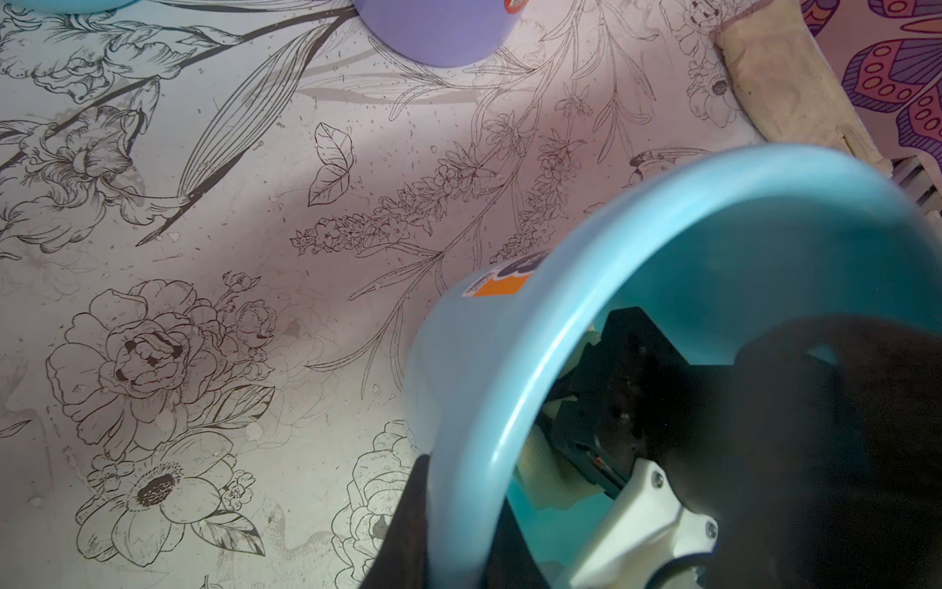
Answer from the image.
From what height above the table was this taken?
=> It's 0.269 m up.
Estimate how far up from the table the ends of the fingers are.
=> The tips are 0.170 m up.
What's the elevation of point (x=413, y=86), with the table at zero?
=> Its height is 0.000 m.
